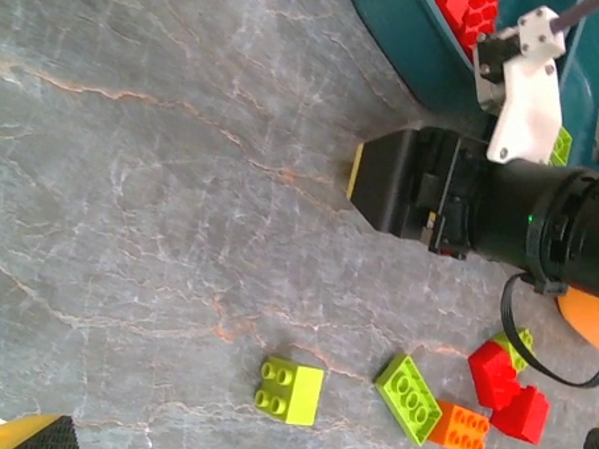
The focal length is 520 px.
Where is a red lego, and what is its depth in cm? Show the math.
Pixel: (521, 420)
Edges: (510, 436), (540, 393)
Apparent size = sqrt((540 - 510)^2 + (436 - 393)^2) = 52 px
Physical size ≈ 4.5 cm
Depth = focal length * physical size / apparent size = 520 * 4.5 / 52 = 45.0 cm
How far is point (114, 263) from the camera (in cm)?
25.5
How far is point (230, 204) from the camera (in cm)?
29.4
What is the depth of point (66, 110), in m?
0.240
